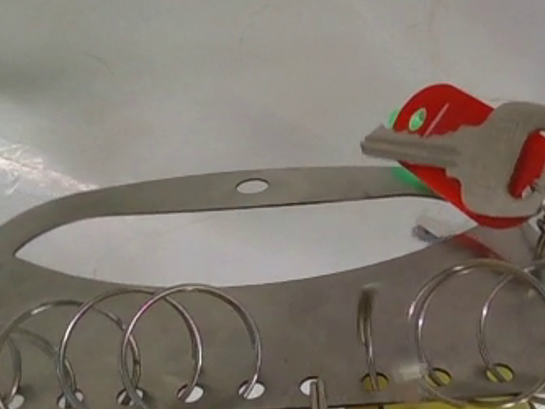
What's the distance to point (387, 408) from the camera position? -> Around 4 in
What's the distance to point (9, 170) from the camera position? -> Around 8 in
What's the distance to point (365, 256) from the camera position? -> Around 11 in
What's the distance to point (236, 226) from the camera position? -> Around 9 in
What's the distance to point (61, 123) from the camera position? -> Around 7 in
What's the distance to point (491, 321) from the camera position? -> Around 4 in
